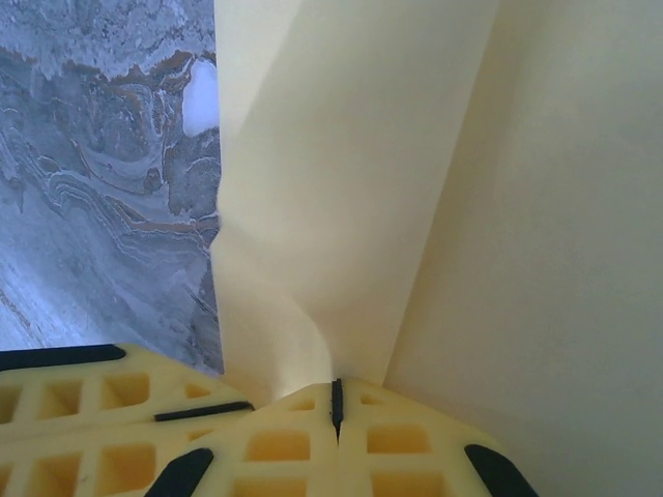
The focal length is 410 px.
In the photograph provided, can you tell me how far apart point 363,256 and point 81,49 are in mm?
109

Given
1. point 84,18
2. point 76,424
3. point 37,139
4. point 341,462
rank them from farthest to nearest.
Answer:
point 37,139 > point 84,18 > point 76,424 > point 341,462

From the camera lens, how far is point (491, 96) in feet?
0.205

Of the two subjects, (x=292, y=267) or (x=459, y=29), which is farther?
(x=292, y=267)

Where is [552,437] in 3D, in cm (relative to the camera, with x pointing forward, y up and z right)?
(7.0, -3.3, 3.9)

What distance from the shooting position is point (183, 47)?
9.7 cm

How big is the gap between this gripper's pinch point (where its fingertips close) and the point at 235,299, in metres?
0.038

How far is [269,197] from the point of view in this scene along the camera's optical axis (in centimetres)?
9.3

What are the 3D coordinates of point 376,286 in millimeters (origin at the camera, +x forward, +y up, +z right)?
(83, -8, 9)

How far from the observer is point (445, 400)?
3.18 inches

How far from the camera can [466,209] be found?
0.226ft

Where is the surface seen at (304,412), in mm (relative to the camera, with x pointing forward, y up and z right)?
(75, -31, -5)

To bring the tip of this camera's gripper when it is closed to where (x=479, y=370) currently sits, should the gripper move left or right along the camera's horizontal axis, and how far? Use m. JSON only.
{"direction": "right", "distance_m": 0.026}

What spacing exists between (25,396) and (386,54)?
0.335 feet

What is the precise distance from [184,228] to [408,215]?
68mm

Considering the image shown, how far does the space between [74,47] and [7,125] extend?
0.222 ft

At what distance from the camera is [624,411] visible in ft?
0.207

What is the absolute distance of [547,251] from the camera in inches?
2.50

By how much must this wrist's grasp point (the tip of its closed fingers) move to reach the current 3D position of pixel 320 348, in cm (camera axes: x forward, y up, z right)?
(0.3, 1.2, -0.4)

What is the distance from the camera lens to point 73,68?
0.412ft

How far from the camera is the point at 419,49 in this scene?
6.6 centimetres

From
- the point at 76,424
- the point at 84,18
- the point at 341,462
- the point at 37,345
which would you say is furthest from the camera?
the point at 37,345

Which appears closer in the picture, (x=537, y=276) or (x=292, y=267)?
(x=537, y=276)

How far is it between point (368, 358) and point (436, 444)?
2.8 centimetres

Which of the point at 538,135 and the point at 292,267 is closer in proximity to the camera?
the point at 538,135

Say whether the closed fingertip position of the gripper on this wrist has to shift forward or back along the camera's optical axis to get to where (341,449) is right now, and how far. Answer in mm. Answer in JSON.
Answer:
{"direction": "back", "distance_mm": 31}

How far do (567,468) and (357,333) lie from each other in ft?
0.148
